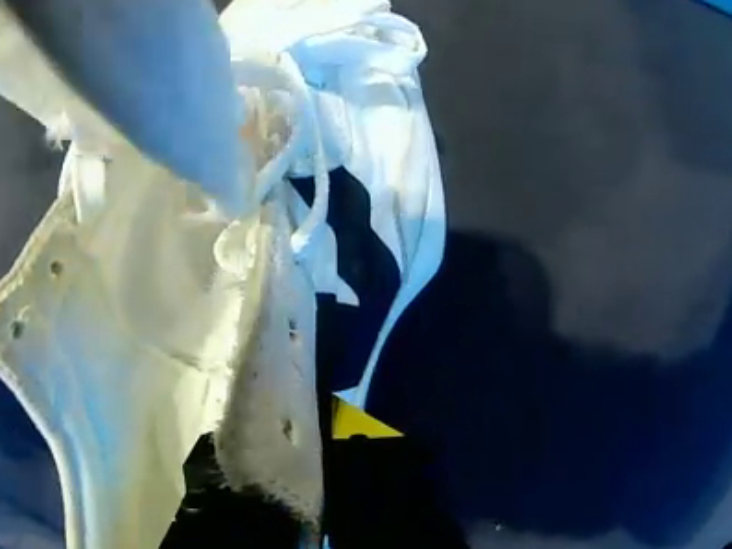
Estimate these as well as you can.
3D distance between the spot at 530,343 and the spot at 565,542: 12.6 centimetres.
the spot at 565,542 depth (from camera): 16.0 centimetres.
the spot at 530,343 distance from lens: 17.2 centimetres.
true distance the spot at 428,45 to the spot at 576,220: 12.0 centimetres.
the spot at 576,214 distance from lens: 17.1 centimetres.
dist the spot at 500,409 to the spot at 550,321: 4.8 centimetres.
